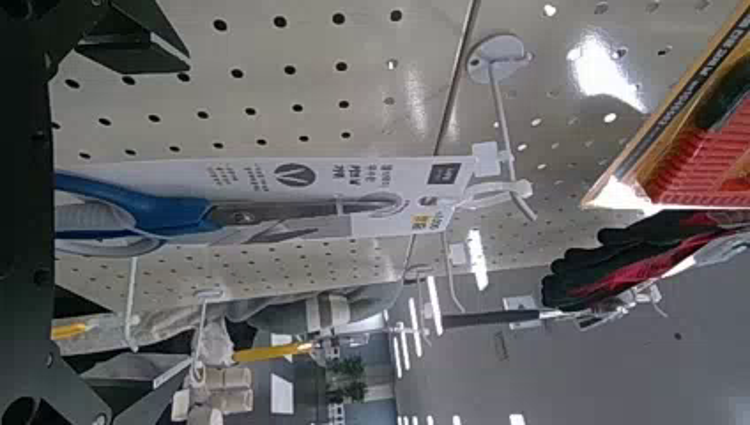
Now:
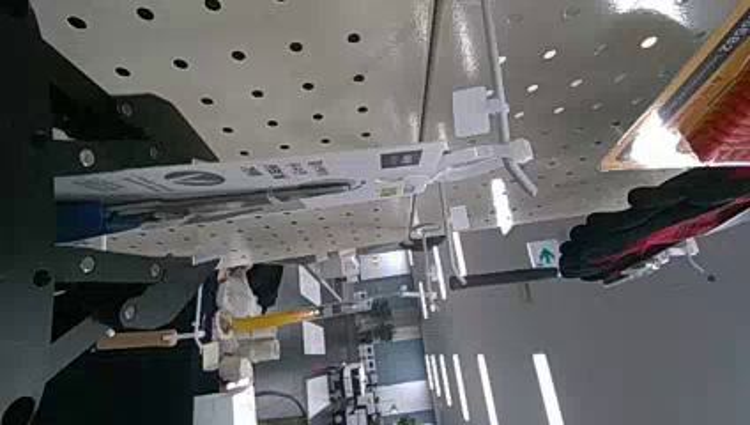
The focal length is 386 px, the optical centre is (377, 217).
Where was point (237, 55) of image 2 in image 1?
[297, 108]
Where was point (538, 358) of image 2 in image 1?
[515, 418]
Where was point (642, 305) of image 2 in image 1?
[615, 363]
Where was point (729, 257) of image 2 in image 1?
[691, 316]
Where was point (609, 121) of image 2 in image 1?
[581, 178]
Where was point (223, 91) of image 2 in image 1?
[277, 135]
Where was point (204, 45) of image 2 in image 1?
[274, 99]
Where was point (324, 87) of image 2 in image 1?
[358, 137]
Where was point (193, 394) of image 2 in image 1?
out of view
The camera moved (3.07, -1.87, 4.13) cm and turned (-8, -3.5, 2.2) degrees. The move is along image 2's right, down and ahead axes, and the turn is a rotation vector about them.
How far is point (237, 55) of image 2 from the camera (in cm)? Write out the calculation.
Match in image 1: (297, 108)
Lens distortion: small
Corrected for the turn = (297, 108) rotated by (8, 3.5, -2.2) degrees = (313, 52)
Shift in x = 313 − 237 = 76 px
Pixels from centre = 313 − 377 = -64 px
Depth = (focal length × move right − pixels from centre × move ahead) ÷ shift = (386 × 3.07 − (-64) × 4.13) ÷ 76 = (1185.02 − (-264.32)) ÷ 76 = 1449.34 ÷ 76 = 19.1 cm
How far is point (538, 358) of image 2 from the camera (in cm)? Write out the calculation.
Match in image 1: (515, 418)
Lens distortion: small
Corrected for the turn = (515, 418) rotated by (8, 3.5, -2.2) degrees = (540, 352)
Shift in y = 352 − 358 = -6 px, too small to triangulate
Depth ≈ 294.4 cm
